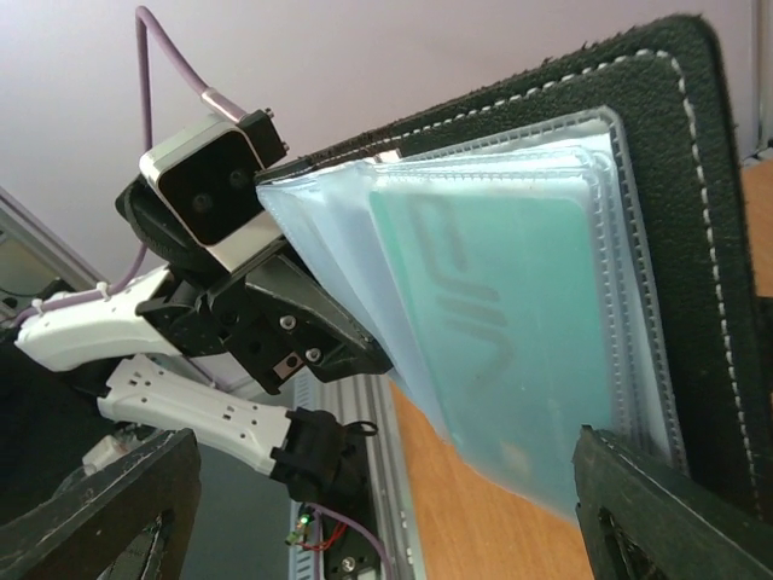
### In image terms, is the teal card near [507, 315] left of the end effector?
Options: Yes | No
No

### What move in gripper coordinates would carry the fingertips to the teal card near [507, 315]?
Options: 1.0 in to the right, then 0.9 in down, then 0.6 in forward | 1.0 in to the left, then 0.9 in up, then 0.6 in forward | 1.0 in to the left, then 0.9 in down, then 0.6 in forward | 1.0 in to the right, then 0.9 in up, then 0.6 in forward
1.0 in to the right, then 0.9 in up, then 0.6 in forward

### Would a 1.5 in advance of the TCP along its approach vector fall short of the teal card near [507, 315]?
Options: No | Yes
No

